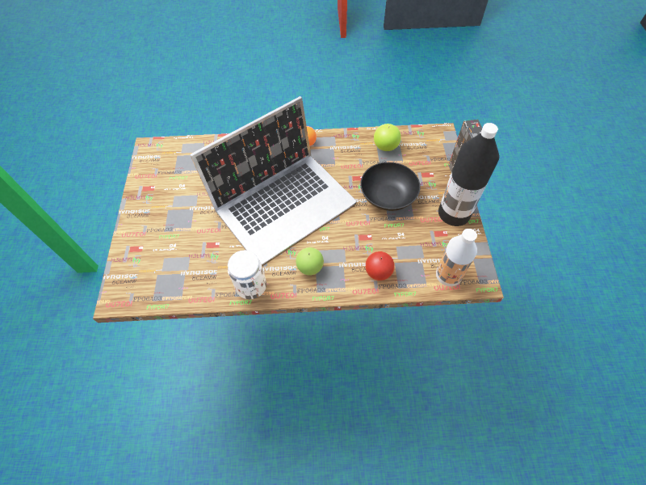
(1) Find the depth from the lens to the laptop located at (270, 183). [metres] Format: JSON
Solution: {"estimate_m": 1.23}
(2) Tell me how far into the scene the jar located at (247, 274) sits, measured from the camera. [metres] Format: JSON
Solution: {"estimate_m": 0.96}
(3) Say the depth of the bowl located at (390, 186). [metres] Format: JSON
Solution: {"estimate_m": 1.22}
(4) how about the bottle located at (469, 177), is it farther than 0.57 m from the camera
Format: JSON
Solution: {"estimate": true}
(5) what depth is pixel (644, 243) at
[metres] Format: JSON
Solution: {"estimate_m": 2.11}
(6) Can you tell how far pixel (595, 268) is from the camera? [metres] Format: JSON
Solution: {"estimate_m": 2.04}
